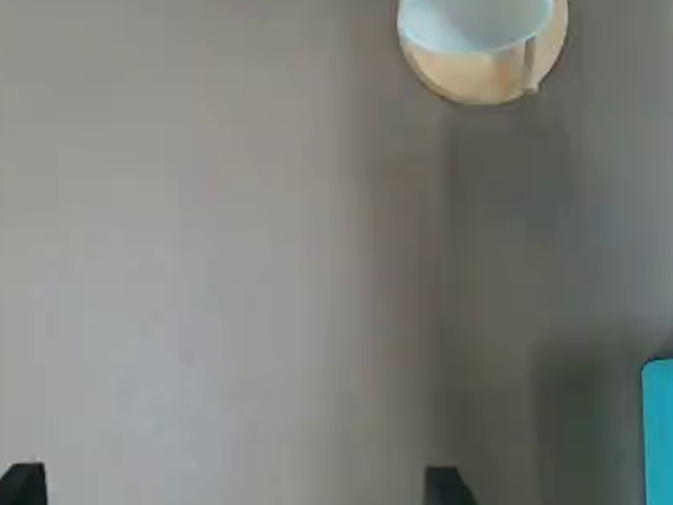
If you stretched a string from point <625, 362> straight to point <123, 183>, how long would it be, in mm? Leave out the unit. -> 509
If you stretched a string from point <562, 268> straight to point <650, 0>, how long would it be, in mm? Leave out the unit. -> 254
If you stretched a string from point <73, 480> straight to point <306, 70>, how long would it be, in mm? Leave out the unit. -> 455
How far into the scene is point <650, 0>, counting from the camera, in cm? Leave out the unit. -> 61.5
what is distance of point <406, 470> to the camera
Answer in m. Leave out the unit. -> 0.638
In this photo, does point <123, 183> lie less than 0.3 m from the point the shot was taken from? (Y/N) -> N
